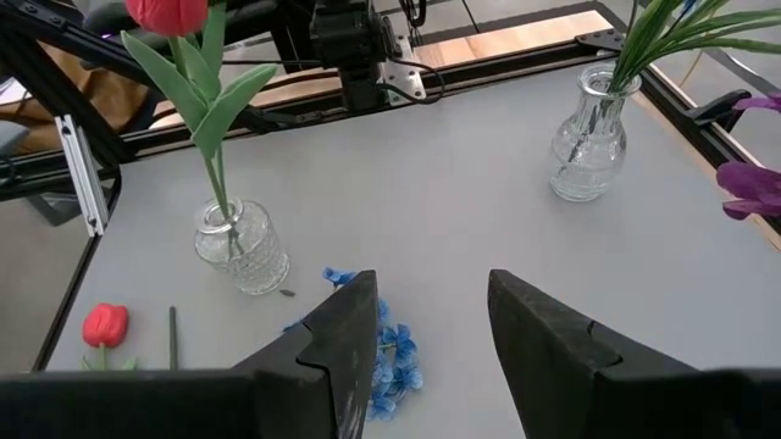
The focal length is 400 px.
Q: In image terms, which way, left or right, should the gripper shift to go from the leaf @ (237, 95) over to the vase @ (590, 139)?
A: Right.
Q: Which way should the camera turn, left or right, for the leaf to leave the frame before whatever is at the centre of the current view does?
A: Right.
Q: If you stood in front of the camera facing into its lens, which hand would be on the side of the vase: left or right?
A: Left.
